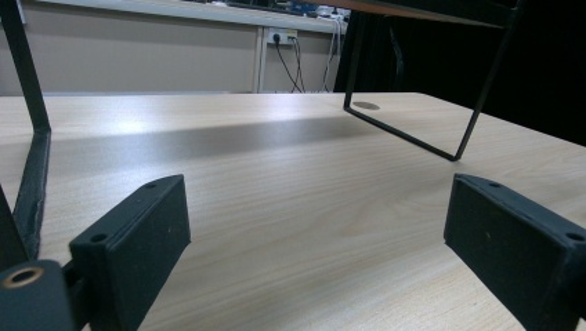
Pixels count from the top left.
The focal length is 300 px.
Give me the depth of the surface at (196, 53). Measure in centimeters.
134.2 centimeters
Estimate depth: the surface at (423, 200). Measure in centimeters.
29.0 centimeters
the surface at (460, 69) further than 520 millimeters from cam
yes
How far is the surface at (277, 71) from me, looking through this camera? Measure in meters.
1.562 meters
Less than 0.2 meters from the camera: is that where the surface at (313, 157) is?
no
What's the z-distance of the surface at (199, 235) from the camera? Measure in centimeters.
20.9 centimeters
